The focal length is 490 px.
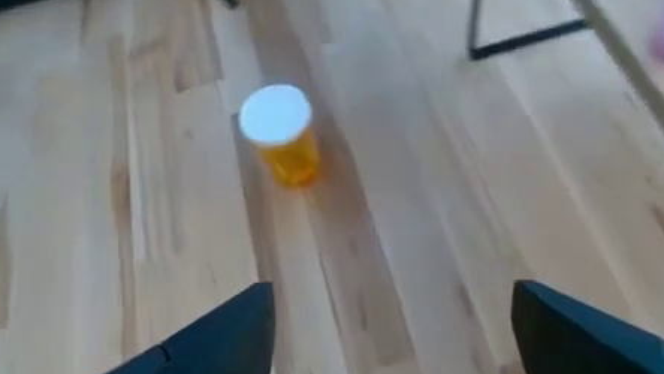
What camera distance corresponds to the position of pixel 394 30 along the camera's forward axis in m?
0.421

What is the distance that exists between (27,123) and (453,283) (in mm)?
385

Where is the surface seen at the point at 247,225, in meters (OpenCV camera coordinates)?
(-0.060, 0.028, 0.352)

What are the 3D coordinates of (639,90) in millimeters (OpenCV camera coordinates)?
(127, -40, 197)

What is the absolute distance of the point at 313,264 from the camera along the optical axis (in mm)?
329

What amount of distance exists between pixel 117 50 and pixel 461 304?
38.1 centimetres

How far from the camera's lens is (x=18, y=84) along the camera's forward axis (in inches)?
18.20

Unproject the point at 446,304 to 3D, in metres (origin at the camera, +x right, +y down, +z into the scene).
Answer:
(0.073, 0.074, 0.301)

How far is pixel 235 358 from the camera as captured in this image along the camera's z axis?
0.254 feet

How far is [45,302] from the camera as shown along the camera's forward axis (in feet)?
1.139

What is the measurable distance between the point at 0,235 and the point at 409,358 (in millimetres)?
323

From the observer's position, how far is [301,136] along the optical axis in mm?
315

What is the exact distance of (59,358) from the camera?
0.325m

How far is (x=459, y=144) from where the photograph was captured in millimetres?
356

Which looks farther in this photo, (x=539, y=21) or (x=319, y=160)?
(x=539, y=21)

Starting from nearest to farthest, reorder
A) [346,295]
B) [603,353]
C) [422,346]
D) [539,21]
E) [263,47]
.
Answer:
[603,353]
[422,346]
[346,295]
[539,21]
[263,47]

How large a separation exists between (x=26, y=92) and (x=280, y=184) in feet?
0.883

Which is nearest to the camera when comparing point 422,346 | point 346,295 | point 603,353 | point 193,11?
point 603,353

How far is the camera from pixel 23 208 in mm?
391

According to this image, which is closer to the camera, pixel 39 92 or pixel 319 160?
pixel 319 160

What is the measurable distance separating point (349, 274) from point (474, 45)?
0.217 metres

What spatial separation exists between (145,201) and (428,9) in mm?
283

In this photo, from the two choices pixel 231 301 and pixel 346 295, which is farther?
pixel 346 295
